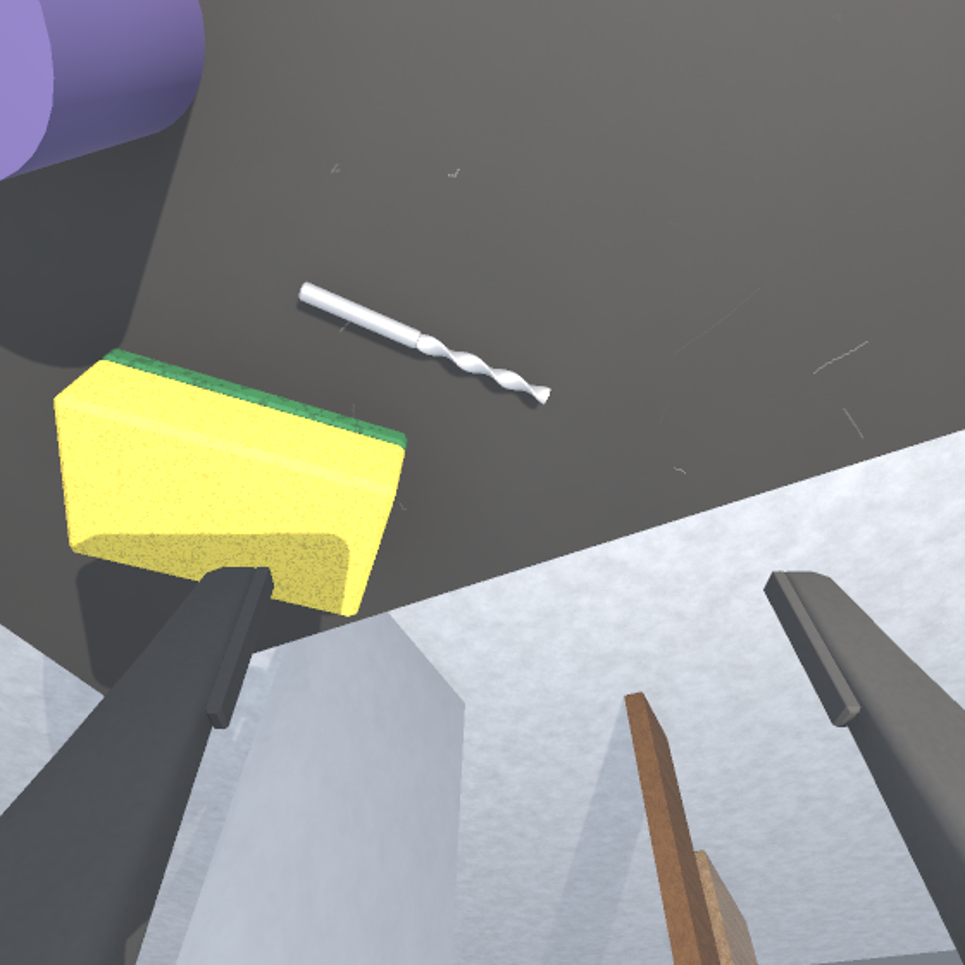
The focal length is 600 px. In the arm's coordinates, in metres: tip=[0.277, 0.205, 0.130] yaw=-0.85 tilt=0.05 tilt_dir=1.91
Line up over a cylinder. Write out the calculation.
Cylinder: at (92, 74)
Spot straight below the gripper: (512, 325)
Error right in the image: about -0.069 m
Error up in the image: about 0.055 m
Image right, in the arm's axes = (cos(yaw), sin(yaw)) = (cos(-0.85), sin(-0.85)) = (0.660, -0.751)
Image up, in the arm's axes = (-sin(yaw), cos(yaw)) = (0.751, 0.660)
Move = error right * image right + error up * image up = -0.069 * (0.660, -0.751) + 0.055 * (0.751, 0.660) = (-0.004, 0.088) m
Goal = tip + move = (0.277, 0.205) + (-0.004, 0.088) = (0.273, 0.293) m
Distance to move = sqrt((-0.004)^2 + 0.088^2) = 0.088 m
Lined up already (within 0.02 m)? 0.088 >= 0.02, so no
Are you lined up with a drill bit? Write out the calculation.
Drill bit: at (412, 338)
Spot straight below the gripper: (512, 325)
Error right in the image: about -0.025 m
Error up in the image: about -0.003 m
Image right, in the arm's axes = (cos(yaw), sin(yaw)) = (cos(-0.85), sin(-0.85)) = (0.660, -0.751)
Image up, in the arm's axes = (-sin(yaw), cos(yaw)) = (0.751, 0.660)
Move = error right * image right + error up * image up = -0.025 * (0.660, -0.751) + (-0.003) * (0.751, 0.660) = (-0.019, 0.017) m
Goal = tip + move = (0.277, 0.205) + (-0.019, 0.017) = (0.258, 0.222) m
Distance to move = sqrt((-0.019)^2 + 0.017^2) = 0.025 m
Lined up (within 0.02 m)? 0.025 >= 0.02, so no
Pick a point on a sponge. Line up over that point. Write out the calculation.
Sponge: at (223, 479)
Spot straight below the gripper: (512, 325)
Error right in the image: about -0.074 m
Error up in the image: about -0.034 m
Image right, in the arm's axes = (cos(yaw), sin(yaw)) = (cos(-0.85), sin(-0.85)) = (0.660, -0.751)
Image up, in the arm's axes = (-sin(yaw), cos(yaw)) = (0.751, 0.660)
Move = error right * image right + error up * image up = -0.074 * (0.660, -0.751) + (-0.034) * (0.751, 0.660) = (-0.074, 0.033) m
Goal = tip + move = (0.277, 0.205) + (-0.074, 0.033) = (0.203, 0.238) m
Distance to move = sqrt((-0.074)^2 + 0.033^2) = 0.081 m
Lined up already (within 0.02 m)? 0.081 >= 0.02, so no
